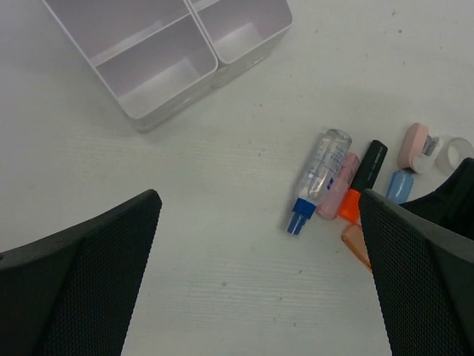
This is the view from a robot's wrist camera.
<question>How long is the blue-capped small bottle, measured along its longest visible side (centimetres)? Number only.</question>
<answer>12.8</answer>
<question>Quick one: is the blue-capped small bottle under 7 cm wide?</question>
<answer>Yes.</answer>
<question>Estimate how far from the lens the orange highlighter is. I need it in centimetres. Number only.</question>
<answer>40.5</answer>
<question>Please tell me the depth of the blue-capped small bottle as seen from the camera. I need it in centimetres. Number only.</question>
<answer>37.5</answer>
